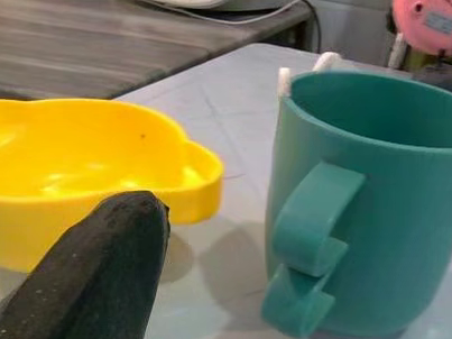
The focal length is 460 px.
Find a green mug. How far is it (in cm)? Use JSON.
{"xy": [384, 158], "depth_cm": 13.9}
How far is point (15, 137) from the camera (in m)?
0.24
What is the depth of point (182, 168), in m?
0.23
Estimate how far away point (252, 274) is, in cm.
23.2
